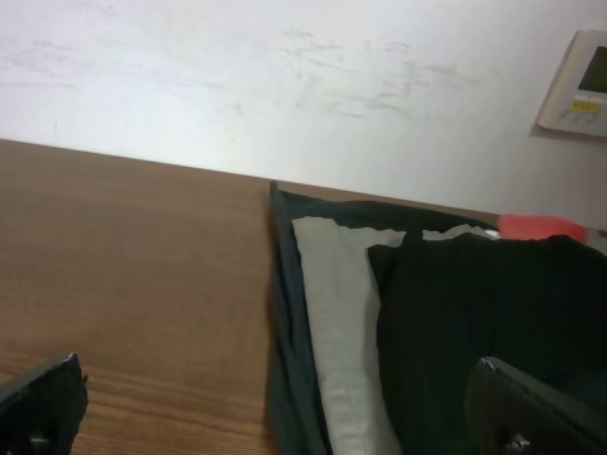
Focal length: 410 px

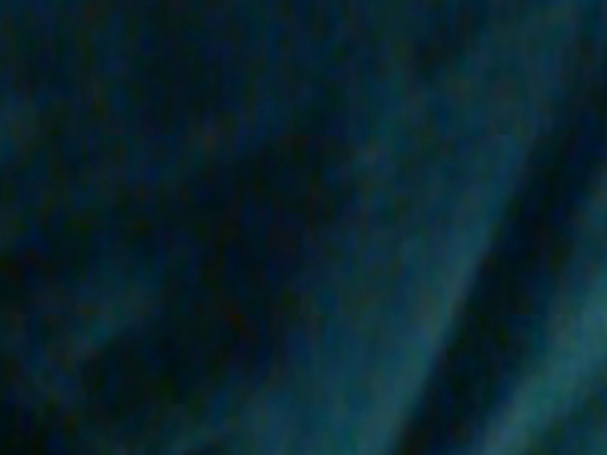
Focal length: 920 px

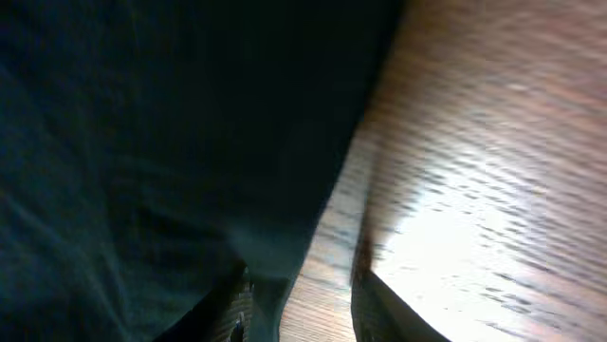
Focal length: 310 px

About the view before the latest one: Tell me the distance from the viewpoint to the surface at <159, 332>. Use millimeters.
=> 117 millimeters
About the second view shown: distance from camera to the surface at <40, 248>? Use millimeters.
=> 109 millimeters
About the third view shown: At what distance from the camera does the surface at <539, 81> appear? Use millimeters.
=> 61 millimeters
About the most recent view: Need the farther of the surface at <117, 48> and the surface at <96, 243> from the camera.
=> the surface at <96, 243>
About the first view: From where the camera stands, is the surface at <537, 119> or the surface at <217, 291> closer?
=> the surface at <217, 291>
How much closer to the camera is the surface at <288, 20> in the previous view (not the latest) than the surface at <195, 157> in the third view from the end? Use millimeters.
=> 489 millimeters
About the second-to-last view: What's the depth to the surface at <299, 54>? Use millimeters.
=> 124 millimeters
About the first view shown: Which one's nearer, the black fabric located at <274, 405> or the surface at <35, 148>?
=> the black fabric located at <274, 405>
